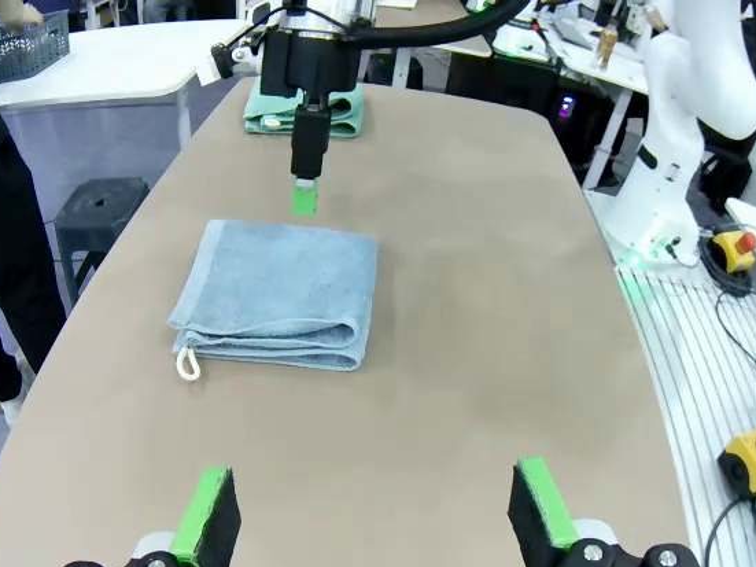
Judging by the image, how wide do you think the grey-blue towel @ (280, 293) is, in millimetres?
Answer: ~188 millimetres
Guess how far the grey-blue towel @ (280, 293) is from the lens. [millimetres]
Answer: ~480 millimetres
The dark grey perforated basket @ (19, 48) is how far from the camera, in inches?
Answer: ~33.6 inches
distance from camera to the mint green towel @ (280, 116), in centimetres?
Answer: ~70.1 centimetres
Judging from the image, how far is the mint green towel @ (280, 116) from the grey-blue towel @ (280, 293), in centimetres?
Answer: ~37.2 centimetres
